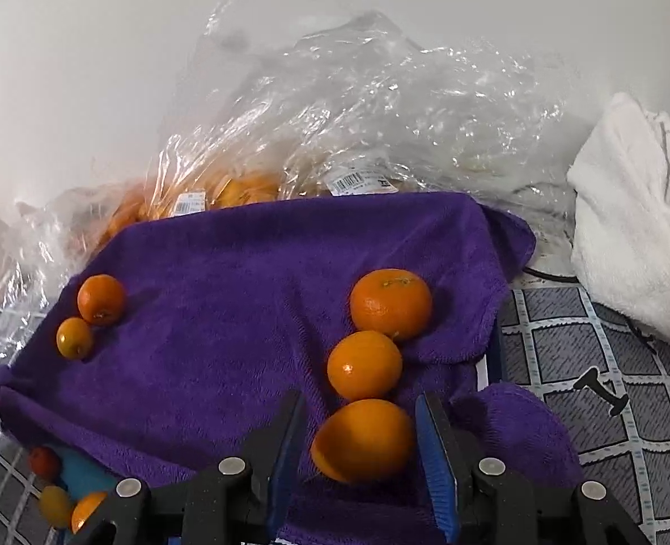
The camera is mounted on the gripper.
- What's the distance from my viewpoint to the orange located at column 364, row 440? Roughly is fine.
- 11 cm.
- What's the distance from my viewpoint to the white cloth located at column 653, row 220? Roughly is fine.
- 13 cm.
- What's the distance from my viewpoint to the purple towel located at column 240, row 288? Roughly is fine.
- 24 cm.
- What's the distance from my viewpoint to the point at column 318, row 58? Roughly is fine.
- 30 cm.
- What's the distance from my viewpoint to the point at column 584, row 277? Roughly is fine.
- 17 cm.
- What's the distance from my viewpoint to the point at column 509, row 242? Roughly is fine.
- 21 cm.
